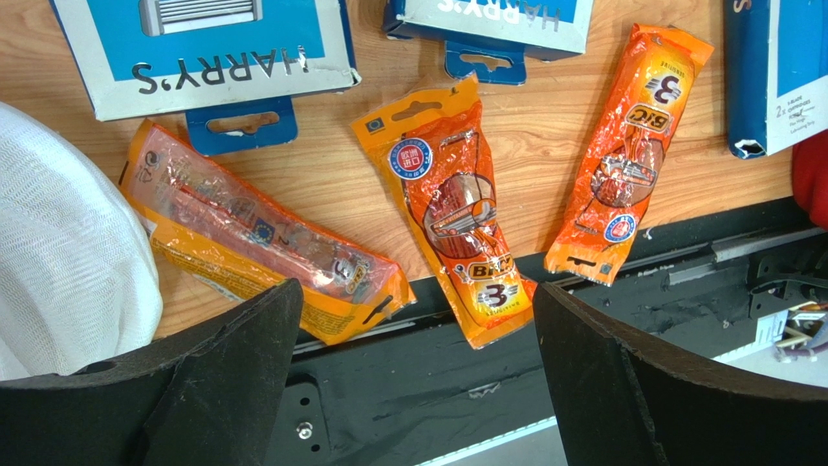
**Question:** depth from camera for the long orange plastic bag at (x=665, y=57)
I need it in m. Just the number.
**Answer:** 0.278

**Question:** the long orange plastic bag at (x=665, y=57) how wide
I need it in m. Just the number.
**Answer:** 0.054

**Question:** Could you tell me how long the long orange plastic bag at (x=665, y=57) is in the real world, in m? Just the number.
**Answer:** 0.182

